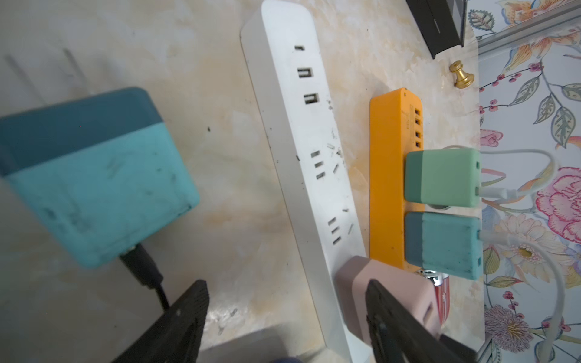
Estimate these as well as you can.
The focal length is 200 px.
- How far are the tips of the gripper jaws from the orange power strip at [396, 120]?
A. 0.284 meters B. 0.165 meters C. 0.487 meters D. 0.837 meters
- B
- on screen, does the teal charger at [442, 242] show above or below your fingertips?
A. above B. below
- A
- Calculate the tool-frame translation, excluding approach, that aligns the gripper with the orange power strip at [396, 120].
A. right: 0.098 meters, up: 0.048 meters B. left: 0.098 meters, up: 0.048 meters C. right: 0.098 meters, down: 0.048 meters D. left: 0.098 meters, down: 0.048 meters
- A
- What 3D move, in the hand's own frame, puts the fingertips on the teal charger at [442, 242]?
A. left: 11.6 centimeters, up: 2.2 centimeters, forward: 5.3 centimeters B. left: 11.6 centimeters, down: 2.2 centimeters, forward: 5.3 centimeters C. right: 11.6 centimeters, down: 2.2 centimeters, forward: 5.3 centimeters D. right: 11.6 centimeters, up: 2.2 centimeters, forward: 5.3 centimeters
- C
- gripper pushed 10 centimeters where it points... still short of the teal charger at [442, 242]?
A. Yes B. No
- B
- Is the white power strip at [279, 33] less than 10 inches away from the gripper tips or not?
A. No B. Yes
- B
